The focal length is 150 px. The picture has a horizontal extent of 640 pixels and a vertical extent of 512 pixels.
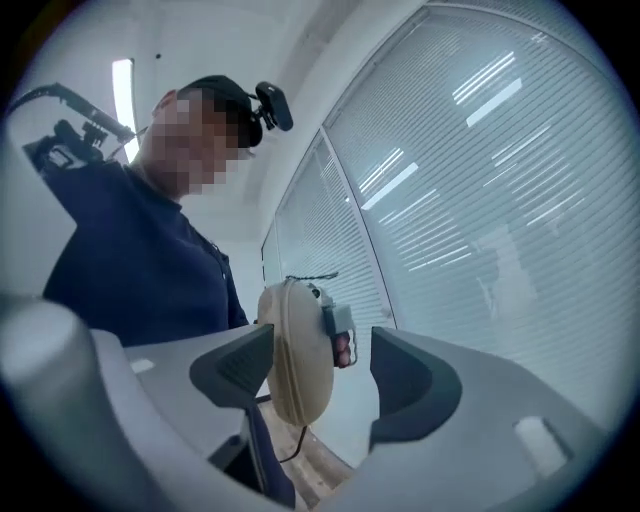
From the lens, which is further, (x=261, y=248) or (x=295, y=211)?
(x=261, y=248)

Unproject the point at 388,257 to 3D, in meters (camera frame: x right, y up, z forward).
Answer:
(0.248, -0.014, 0.523)

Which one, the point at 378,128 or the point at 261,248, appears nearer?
the point at 378,128

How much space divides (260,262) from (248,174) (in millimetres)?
1474

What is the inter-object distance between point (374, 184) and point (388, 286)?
41.1 centimetres

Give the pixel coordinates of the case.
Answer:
(295, 351)

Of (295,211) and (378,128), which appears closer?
(378,128)

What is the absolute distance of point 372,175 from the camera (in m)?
0.579

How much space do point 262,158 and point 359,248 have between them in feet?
7.158

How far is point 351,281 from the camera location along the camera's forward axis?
681mm

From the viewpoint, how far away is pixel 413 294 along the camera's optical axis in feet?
1.435

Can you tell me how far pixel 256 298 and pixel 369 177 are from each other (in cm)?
224.3

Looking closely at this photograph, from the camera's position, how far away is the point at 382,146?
1.719 ft

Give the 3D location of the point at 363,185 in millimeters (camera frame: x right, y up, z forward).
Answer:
(191, 304, 624)

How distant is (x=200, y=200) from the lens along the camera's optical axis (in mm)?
2317

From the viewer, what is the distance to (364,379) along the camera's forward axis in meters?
0.562

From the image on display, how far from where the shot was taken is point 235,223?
2.458 meters

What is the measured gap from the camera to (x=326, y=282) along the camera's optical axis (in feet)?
2.796
